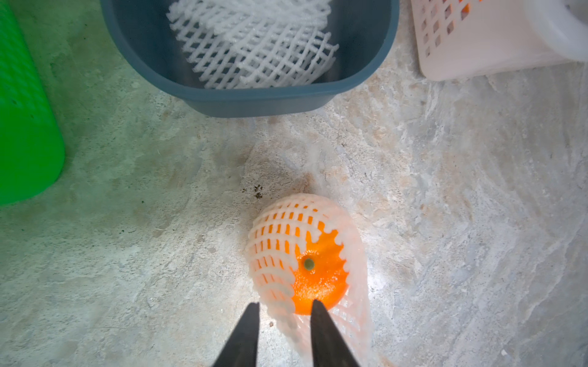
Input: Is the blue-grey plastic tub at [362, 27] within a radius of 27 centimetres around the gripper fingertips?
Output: yes
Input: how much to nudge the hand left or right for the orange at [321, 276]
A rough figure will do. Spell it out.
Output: right: two centimetres
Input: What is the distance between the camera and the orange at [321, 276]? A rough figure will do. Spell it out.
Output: twelve centimetres
